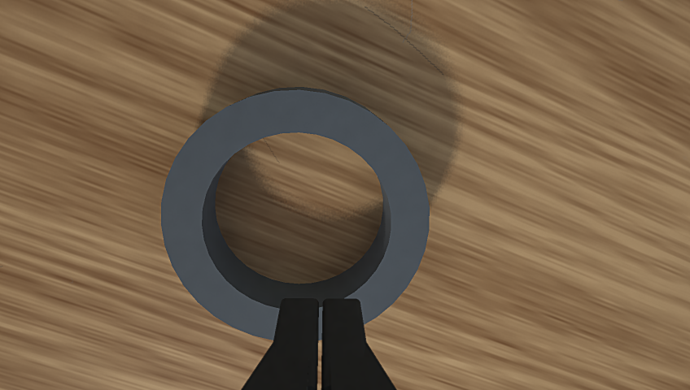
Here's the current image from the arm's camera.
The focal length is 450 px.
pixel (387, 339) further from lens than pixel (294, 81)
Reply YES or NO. YES
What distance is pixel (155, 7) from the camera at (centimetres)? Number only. 18
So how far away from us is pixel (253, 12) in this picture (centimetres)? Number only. 18
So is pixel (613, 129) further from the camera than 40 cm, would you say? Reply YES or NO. NO
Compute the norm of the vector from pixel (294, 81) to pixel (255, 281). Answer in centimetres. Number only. 9
